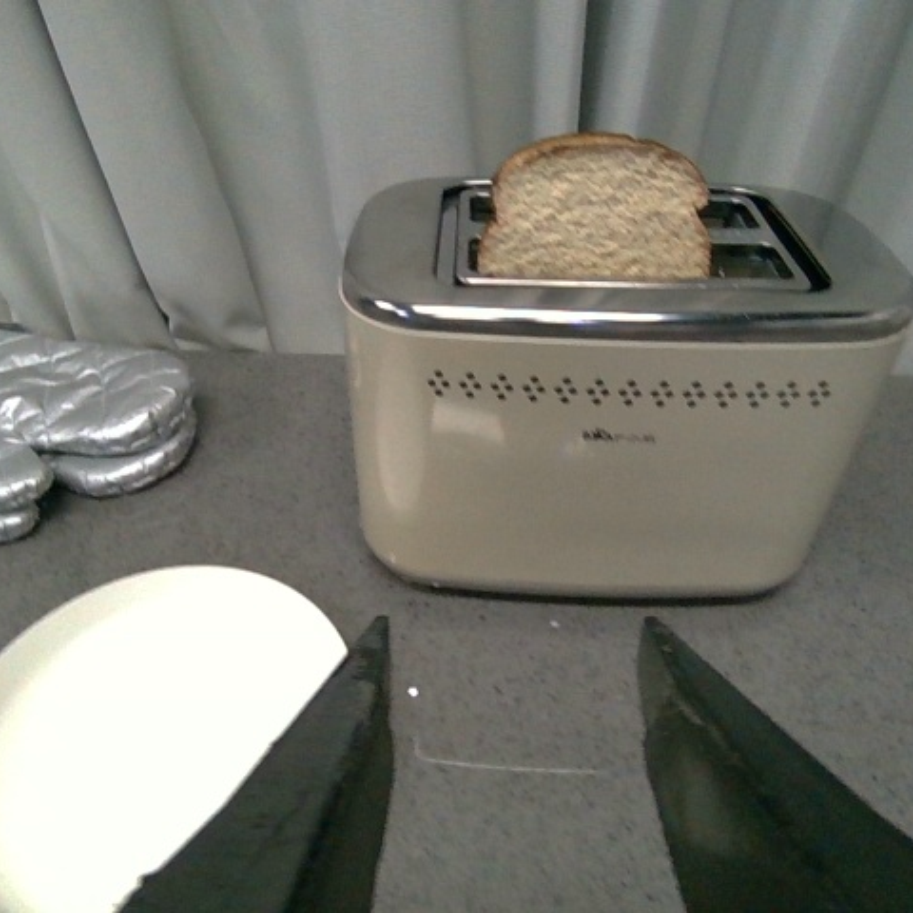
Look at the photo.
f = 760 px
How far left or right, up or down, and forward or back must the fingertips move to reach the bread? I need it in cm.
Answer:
Right 5.8 cm, then up 0.3 cm, then forward 26.8 cm
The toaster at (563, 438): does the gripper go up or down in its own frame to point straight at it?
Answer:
Down
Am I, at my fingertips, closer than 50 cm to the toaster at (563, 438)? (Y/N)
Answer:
Y
